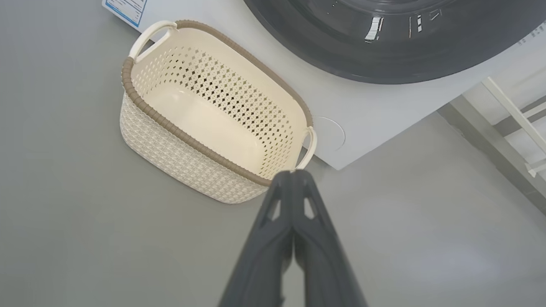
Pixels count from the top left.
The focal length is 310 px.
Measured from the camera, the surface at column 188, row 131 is 55.0 cm away.
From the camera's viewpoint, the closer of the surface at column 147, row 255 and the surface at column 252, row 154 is the surface at column 147, row 255.
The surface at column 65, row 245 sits 38.5 cm from the camera.
